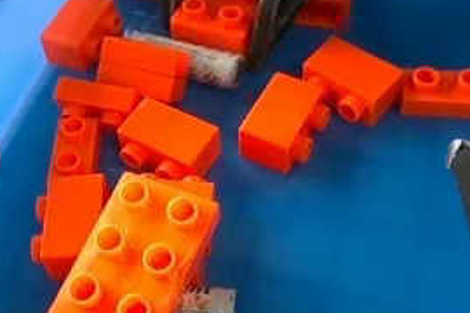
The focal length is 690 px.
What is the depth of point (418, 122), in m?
0.233
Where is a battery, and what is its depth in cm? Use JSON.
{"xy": [195, 63], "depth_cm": 25.0}
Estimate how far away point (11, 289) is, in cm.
21.1
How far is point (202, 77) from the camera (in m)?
0.251
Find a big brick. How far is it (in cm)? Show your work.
Position in the image: (120, 293)
Edge pixels: (79, 254), (178, 305)
Size in the image = √((178 − 79)² + (305 − 254)²) = 111 px
Actual size ≈ 3.0 cm
Depth = focal length × actual size / size in the image = 690 × 3.0 / 111 = 18.6 cm
